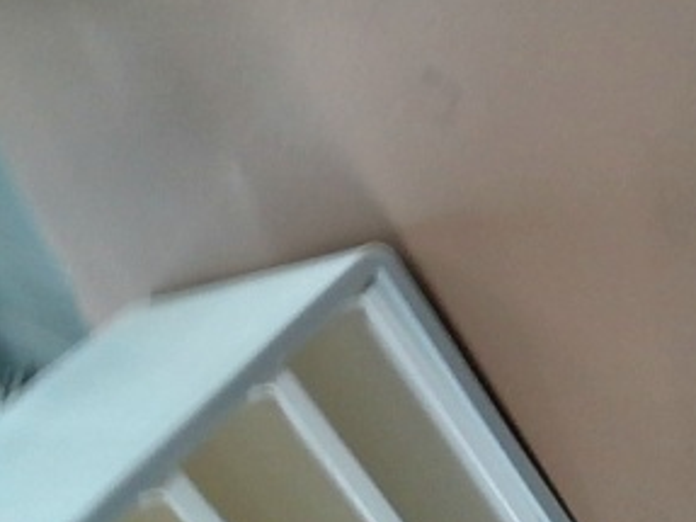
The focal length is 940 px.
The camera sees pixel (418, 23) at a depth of 15 inches.
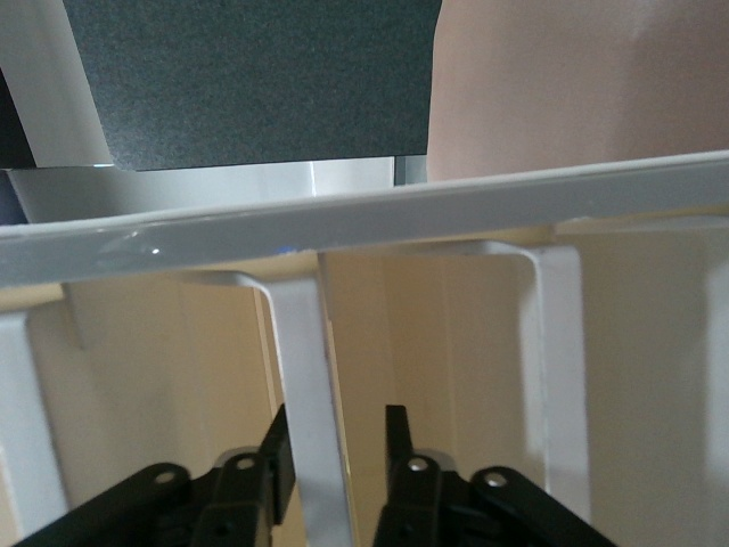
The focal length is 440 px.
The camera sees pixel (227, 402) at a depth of 9 inches.
